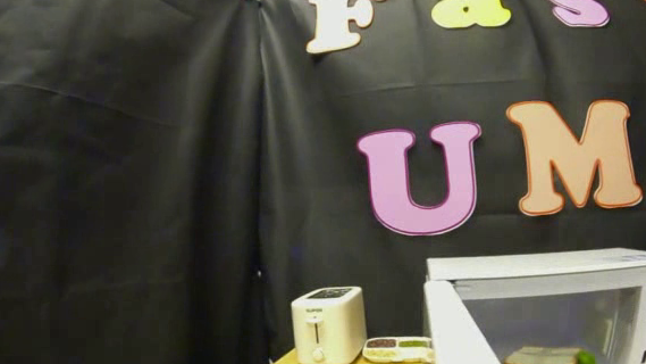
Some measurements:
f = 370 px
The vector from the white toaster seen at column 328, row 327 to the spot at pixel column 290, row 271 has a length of 0.303m.
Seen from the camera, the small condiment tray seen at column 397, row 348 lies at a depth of 0.712m.
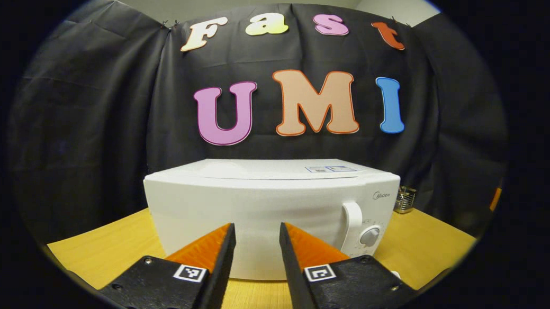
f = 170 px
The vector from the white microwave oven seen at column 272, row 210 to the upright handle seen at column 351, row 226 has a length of 0.102m.
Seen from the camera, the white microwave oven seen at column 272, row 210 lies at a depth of 0.195m.
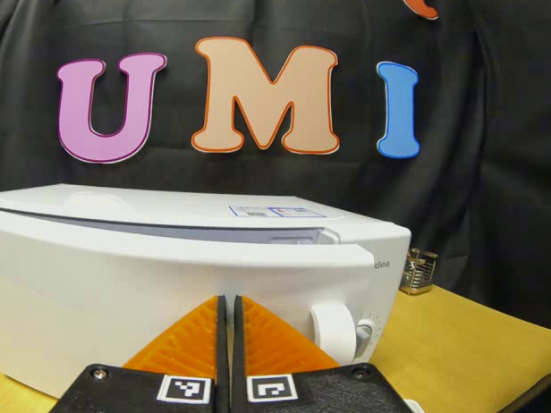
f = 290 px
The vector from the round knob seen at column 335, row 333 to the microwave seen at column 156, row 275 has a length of 0.103m.
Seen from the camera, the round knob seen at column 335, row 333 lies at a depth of 0.141m.
